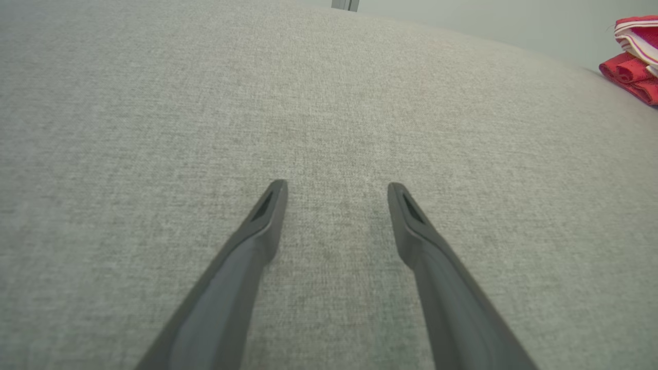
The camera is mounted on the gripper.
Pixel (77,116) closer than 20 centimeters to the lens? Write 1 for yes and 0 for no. 1
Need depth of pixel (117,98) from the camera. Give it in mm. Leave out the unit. 122
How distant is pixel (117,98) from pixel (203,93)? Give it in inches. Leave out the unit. 1.6
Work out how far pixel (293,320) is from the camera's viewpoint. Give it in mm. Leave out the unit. 80
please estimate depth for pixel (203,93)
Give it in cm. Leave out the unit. 13.4
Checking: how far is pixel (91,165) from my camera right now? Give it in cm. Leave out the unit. 9.7
